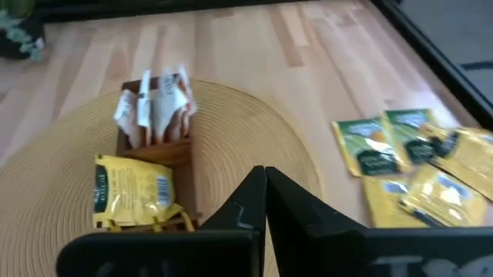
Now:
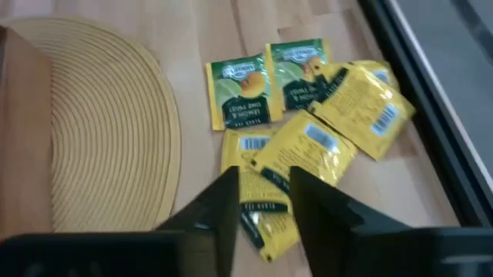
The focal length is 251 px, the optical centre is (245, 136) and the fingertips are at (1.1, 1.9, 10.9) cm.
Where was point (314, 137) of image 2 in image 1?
[446, 185]
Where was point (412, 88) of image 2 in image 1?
out of view
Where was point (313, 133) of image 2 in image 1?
[444, 182]
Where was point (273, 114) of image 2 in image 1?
[401, 165]
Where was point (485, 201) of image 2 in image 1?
out of view
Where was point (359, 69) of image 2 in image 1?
[470, 134]
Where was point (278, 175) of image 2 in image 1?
[428, 214]
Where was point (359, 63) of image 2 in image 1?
[467, 129]
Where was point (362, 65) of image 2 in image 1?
[471, 130]
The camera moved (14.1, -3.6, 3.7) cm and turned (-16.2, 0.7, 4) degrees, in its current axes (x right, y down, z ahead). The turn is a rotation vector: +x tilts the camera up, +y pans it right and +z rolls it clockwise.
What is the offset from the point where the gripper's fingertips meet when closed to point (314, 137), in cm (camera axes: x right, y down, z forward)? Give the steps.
In image 1: (446, 185)
Lens distortion: small
With the camera's turn undone = (446, 185) rotated by (16.2, -0.7, -4) degrees = (440, 99)
Parallax in x = 440 - 314 = 126 px
Pixels from centre = 440 - 245 = 195 px
Depth = (focal length × move right - pixels from centre × move ahead) / parallax = (251 × 14.1 - 195 × 3.7) / 126 = (3539.1 - 721.5) / 126 = 2817.6 / 126 = 22.4 cm
Right of the camera = (x - centre x) × depth / focal length = (314 - 245) × 22.4 / 251 = 6.2 cm
Down from the camera = (y - centre y) × depth / focal length = (137 - 136) × 22.4 / 251 = 0.1 cm
Offset = (right, down, depth) - fingertips = (6.2, 0.1, 22.4) - (1.1, 1.9, 10.9) = (5.1, -1.8, 11.5) cm
Is that point where the fingertips would close? no
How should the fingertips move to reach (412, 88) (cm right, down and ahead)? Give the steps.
In image 1: out of view, so can't triangulate
Depth ≈ 22.2 cm
Right of the camera ≈ 15.0 cm
Down from the camera ≈ -4.3 cm
Offset = (right, down, depth) - fingertips = (15.0, -4.3, 22.2) - (1.1, 1.9, 10.9) = (13.9, -6.2, 11.3) cm
Is that point where the fingertips would close? no
